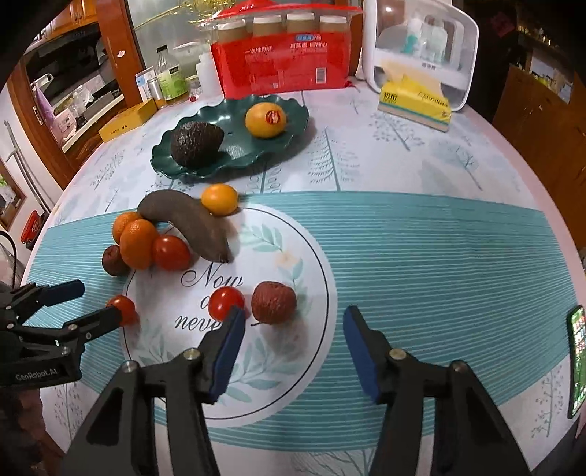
Distance from the point at <212, 164> to the point at <293, 189>? In centimetres, please.
=> ~12 cm
Determine the distance from the point at <150, 138> to the point at <416, 426>. In centimetres, please.
=> ~55 cm
State how much farther from the camera the point at <212, 164> is than the point at <416, 426>. In centimetres, please.
=> ~22 cm
Which one is more distant from the lens: the point at <150, 138> or the point at <279, 276>?
=> the point at <150, 138>
Which is nearest the camera out of the point at <393, 298> and the point at <293, 189>?
=> the point at <393, 298>
I'd like the distance from the camera to the point at <459, 322>. In centimetres, please.
=> ~14 cm
